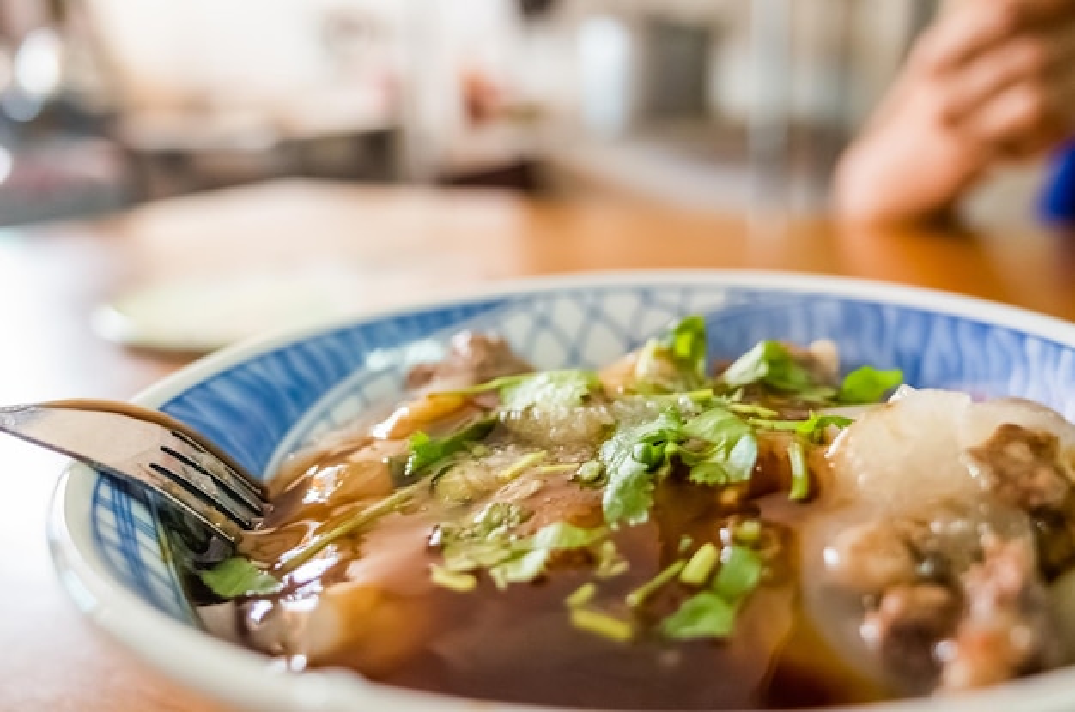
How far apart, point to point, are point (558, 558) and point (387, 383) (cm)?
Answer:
Approximately 10.4 cm
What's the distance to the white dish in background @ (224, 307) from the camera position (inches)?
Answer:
Approximately 18.2 in
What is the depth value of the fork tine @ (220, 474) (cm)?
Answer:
Approximately 25.5 cm
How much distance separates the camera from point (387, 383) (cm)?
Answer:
Approximately 31.6 cm
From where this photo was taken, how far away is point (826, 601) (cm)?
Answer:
Approximately 21.4 cm
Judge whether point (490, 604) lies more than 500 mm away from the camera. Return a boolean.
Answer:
False
